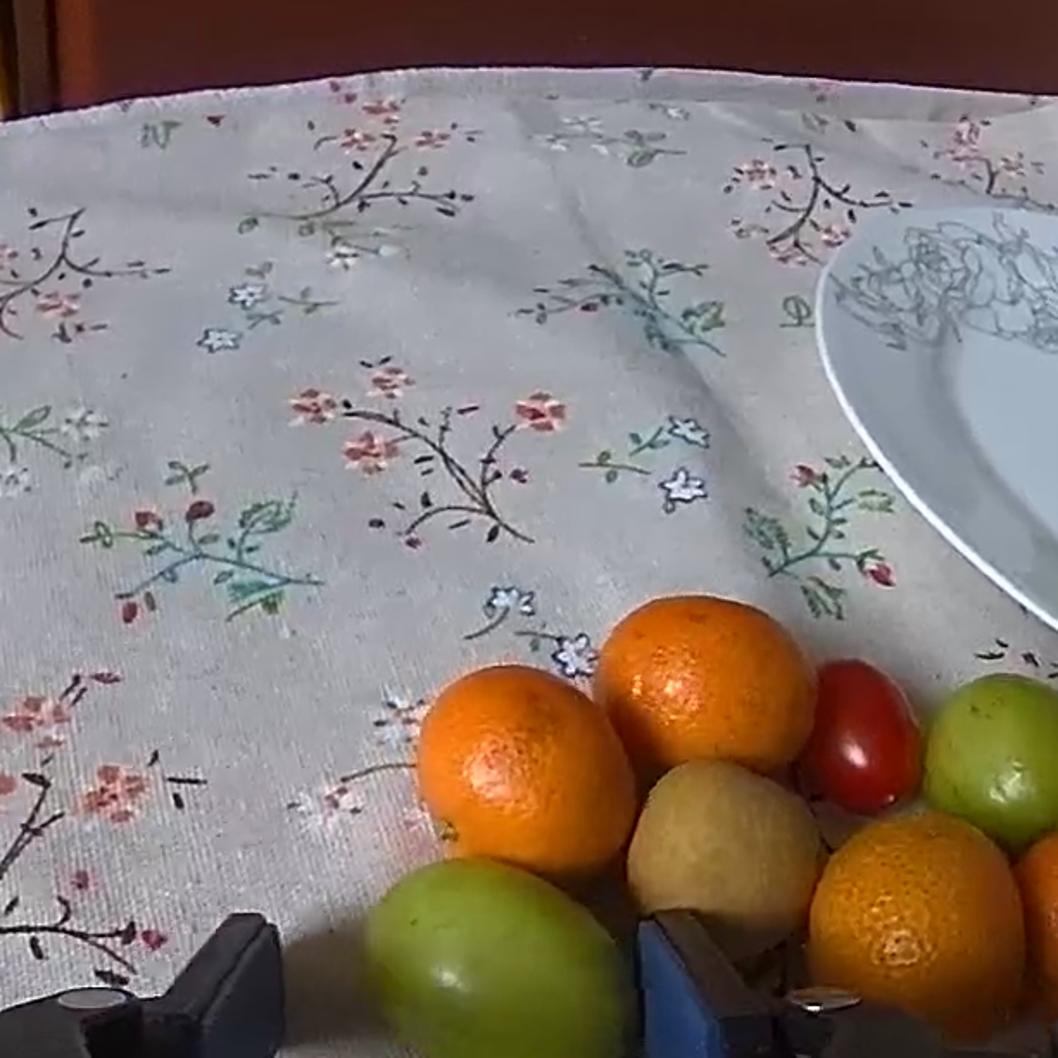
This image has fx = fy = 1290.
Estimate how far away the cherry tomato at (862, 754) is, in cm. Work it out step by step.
Physical span ≈ 2.3 cm
Edge pixels: (850, 814), (881, 672)
Span in the image = √((881 − 850)² + (814 − 672)²) = 145 px
Distance from the camera = focal length × physical span ÷ span in the image = 1290 × 2.3 ÷ 145 = 20.5 cm
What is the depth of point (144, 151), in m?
0.319
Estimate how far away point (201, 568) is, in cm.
22.3
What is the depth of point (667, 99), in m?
0.359
